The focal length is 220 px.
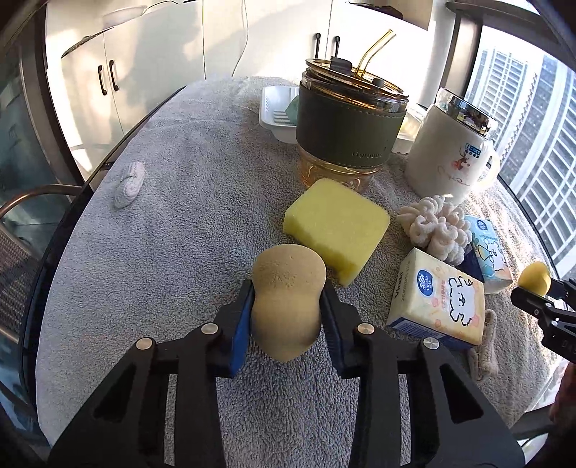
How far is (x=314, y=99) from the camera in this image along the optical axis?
0.14m

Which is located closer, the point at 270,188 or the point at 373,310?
the point at 373,310

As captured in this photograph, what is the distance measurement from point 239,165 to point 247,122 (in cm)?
11.5

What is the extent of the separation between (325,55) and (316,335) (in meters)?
0.75

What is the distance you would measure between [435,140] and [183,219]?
24.7 centimetres

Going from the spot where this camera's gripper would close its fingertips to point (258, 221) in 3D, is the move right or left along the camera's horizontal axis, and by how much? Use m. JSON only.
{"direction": "left", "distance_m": 0.022}

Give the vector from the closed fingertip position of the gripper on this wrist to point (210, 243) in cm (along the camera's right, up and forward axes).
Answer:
(-5.6, 2.5, 2.8)

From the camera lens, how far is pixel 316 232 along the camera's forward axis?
14.1 centimetres

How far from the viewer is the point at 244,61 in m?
0.54

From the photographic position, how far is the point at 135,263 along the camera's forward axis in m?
0.14

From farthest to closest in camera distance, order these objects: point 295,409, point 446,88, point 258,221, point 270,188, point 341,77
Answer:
point 446,88, point 270,188, point 258,221, point 341,77, point 295,409

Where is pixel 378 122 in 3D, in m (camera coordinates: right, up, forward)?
(0.063, 0.074, 0.131)

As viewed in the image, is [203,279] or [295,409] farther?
[203,279]

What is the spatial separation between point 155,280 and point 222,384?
0.08 m

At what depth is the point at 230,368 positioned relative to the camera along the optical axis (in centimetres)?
6.1

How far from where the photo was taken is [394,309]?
12.6 cm

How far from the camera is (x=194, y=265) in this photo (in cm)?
14.6

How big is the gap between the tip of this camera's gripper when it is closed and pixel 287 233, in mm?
47

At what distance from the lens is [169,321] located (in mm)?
118

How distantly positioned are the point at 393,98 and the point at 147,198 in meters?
0.23

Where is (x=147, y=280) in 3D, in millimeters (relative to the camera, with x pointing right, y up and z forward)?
(-100, -36, 135)

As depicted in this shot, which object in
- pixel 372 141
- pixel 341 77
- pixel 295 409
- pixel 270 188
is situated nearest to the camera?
pixel 295 409

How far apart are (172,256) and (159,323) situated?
5.1 centimetres

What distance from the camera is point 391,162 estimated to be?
0.828 ft

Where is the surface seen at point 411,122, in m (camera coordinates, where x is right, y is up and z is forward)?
(0.225, 0.192, 0.318)

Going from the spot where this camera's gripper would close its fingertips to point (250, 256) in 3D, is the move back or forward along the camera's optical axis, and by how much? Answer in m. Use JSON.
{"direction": "forward", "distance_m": 0.024}

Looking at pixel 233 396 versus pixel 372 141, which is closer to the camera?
pixel 233 396
